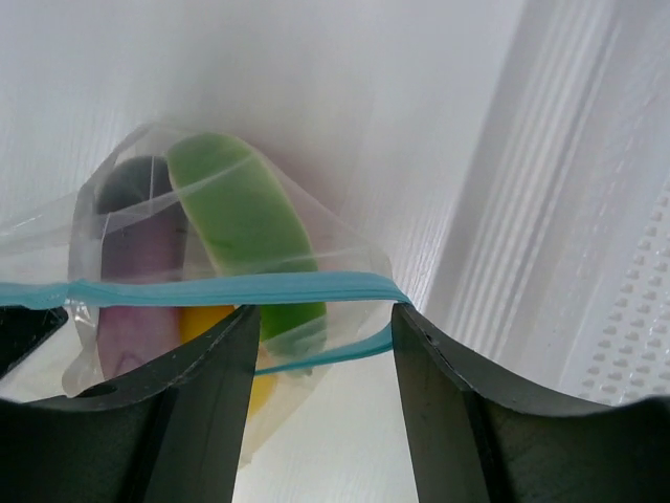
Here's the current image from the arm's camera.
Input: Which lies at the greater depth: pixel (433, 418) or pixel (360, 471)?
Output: Pixel (360, 471)
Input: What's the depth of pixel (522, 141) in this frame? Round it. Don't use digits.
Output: Twenty-five centimetres
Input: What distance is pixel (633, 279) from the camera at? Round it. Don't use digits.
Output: Twenty-six centimetres
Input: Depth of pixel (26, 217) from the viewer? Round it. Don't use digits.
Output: Twenty-six centimetres
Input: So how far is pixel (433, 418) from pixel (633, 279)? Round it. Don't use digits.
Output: Twenty-four centimetres
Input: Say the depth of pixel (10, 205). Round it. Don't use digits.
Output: Twenty-six centimetres
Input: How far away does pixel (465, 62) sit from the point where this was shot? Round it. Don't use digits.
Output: Twenty-four centimetres
